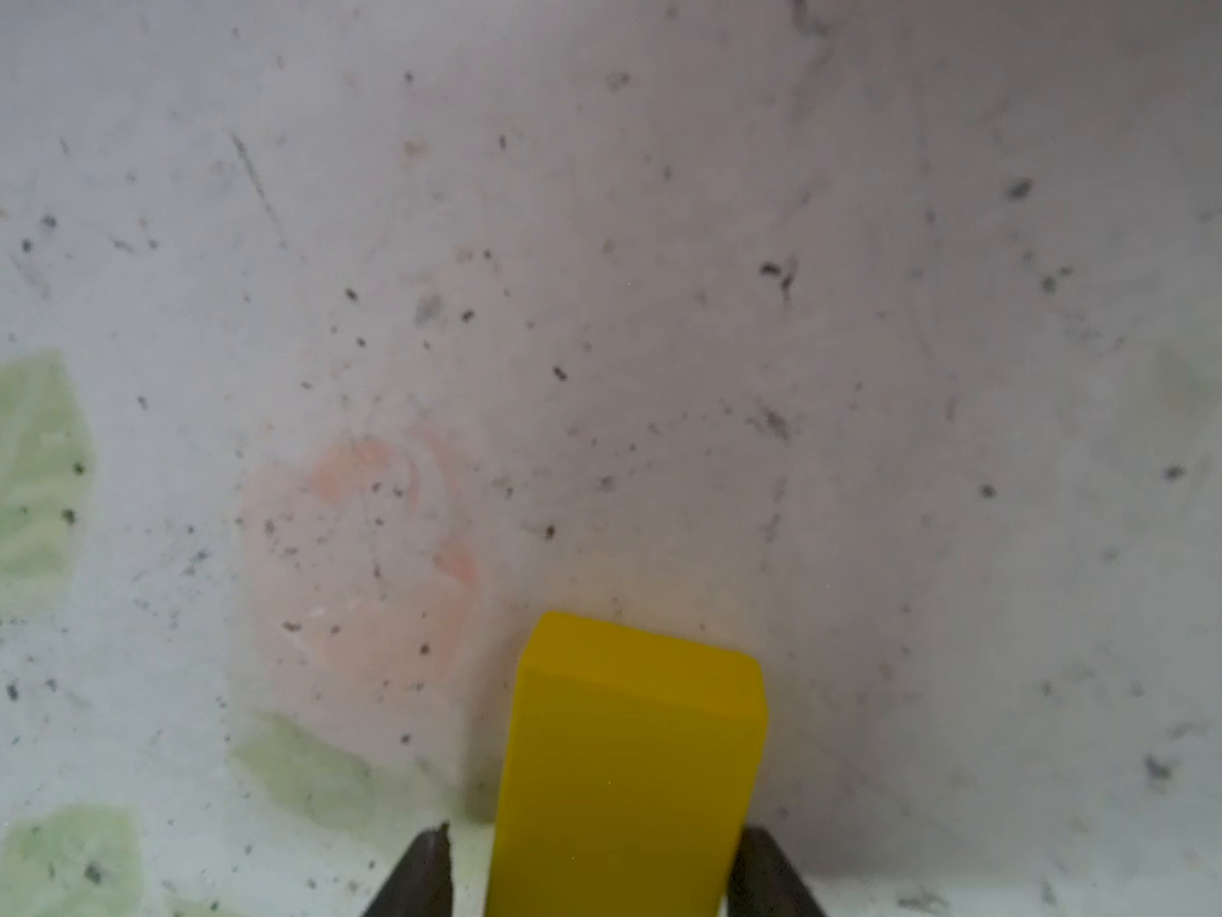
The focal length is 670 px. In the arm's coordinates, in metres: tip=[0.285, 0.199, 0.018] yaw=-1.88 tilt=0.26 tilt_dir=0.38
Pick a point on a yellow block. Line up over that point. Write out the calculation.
Yellow block: at (639, 718)
Where the gripper would land: (583, 870)
Error right in the image ≈ 0.008 m
Error up in the image ≈ 0.028 m
Image right, in the arm's axes = (cos(yaw), sin(yaw)) = (cos(-1.88), sin(-1.88)) = (-0.304, -0.953)
Image up, in the arm's axes = (-sin(yaw), cos(yaw)) = (0.953, -0.304)
Move = error right * image right + error up * image up = 0.008 * (-0.304, -0.953) + 0.028 * (0.953, -0.304) = (0.024, -0.016) m
New position = tip + move = (0.285, 0.199) + (0.024, -0.016) = (0.309, 0.183) m
Distance to move = sqrt(0.024^2 + (-0.016)^2) = 0.029 m
Already lined up (within 0.02 m)? 0.029 >= 0.02, so no
